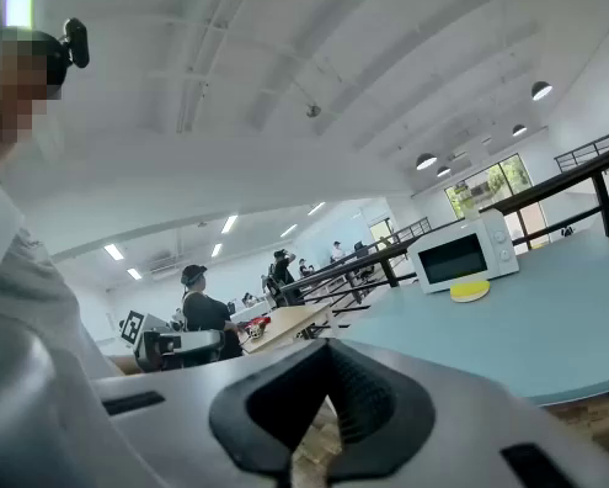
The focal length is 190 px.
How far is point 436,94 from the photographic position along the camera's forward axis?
2900 mm

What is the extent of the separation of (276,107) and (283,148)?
0.737 metres

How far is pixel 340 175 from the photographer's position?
3.884 meters

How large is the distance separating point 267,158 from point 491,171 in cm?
737.3

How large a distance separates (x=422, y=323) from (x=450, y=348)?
0.656 feet

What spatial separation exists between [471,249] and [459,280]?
5.82 inches

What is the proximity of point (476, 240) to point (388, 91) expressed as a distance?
4029 mm

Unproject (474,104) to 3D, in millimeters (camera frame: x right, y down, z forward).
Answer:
(4576, -4009, 3148)

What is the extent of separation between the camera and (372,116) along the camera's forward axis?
354.6 centimetres

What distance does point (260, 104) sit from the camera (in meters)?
2.499

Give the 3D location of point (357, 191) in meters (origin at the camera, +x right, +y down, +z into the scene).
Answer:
(1.199, -1.214, 4.066)

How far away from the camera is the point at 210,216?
2235 mm

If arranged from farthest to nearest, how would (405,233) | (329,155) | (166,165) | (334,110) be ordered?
(405,233) > (329,155) > (334,110) > (166,165)

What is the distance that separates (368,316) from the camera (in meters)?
0.906

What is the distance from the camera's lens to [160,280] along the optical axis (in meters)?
5.416

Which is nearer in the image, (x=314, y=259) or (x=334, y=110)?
(x=334, y=110)

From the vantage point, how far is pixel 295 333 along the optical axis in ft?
4.574

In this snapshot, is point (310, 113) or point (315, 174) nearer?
point (310, 113)

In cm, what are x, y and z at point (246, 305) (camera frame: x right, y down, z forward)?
(-202.7, 208.8, 623.8)

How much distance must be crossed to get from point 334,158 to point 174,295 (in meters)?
6.333

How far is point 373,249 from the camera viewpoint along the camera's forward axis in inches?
167.95

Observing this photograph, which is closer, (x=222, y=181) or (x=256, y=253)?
(x=222, y=181)

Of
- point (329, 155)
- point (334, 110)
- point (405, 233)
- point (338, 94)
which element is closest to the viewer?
point (338, 94)
